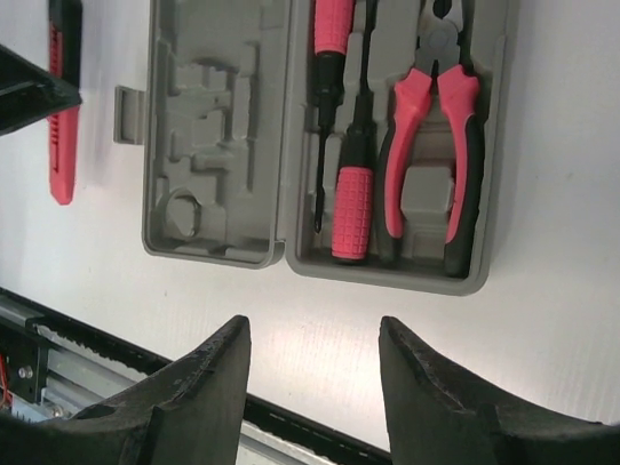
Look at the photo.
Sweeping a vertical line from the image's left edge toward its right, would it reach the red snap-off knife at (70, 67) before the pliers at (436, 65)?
yes
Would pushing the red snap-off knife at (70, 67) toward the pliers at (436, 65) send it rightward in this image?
yes
